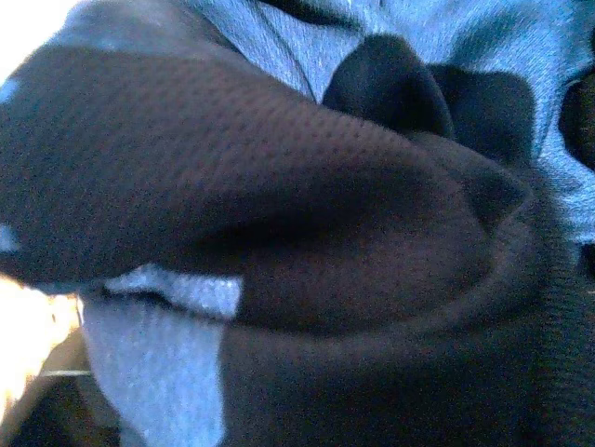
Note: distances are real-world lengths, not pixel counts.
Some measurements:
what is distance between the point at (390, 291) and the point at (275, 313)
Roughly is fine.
2 centimeters
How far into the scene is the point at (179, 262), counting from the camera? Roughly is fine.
6 centimeters
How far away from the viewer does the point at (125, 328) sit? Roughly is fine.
7 centimeters
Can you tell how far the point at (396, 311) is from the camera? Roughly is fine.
6 centimeters
